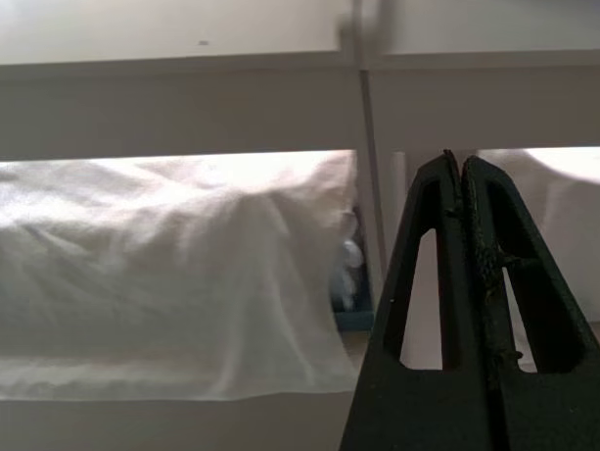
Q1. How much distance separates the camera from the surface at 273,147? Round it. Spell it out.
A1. Twenty-two inches.

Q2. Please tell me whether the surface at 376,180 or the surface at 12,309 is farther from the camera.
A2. The surface at 12,309.

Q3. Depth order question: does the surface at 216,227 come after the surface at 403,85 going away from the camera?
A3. Yep.

